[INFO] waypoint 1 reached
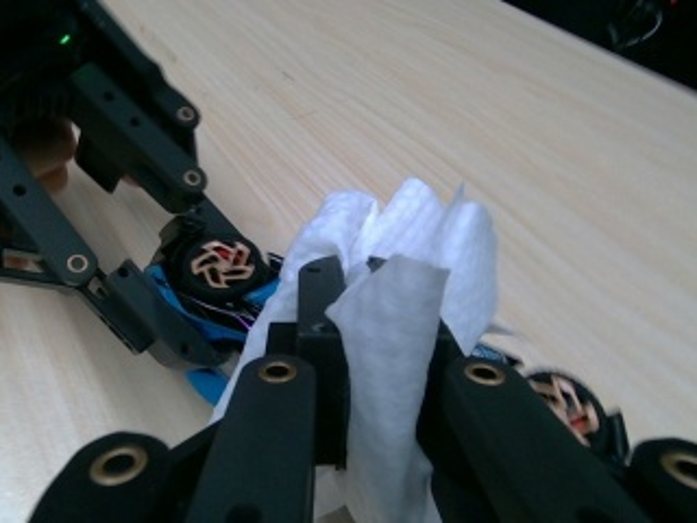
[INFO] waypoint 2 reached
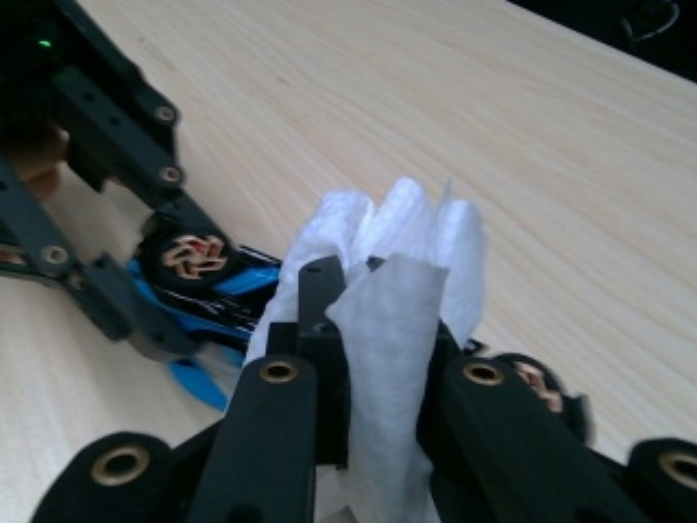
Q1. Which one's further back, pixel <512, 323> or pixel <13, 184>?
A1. pixel <512, 323>

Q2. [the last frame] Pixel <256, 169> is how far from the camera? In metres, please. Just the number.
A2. 0.26

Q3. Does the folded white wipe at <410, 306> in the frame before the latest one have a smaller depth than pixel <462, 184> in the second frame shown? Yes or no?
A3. yes

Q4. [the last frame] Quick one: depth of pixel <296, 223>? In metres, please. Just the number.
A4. 0.23

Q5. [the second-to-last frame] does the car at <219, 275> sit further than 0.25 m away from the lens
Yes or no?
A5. no

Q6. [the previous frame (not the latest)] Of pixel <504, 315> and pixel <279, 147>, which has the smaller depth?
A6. pixel <504, 315>

